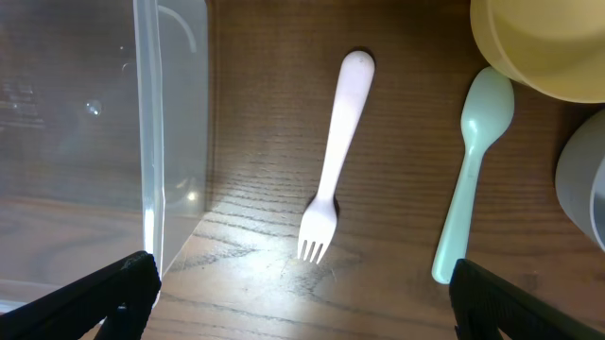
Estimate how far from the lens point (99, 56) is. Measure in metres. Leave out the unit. 0.213
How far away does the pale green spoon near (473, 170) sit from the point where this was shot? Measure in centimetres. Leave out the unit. 21.2
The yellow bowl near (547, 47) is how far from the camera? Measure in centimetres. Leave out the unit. 19.4
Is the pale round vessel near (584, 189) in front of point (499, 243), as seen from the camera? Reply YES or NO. YES.
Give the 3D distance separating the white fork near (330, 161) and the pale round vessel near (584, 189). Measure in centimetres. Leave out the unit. 15.0
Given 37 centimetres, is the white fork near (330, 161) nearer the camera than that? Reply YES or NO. YES.
